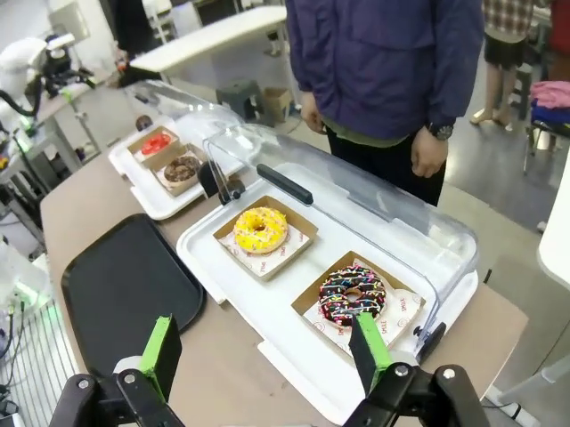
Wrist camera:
(1) What's the distance to the surface at (17, 237) from the camera position, in metres? Digits only.
Solution: 1.95
(2) Give me the depth of the surface at (271, 297). I need it in metres. Digits only.
Solution: 0.49
(3) quick q: the surface at (359, 250) farther from cam than the surface at (526, 204)? True or false?
Solution: false
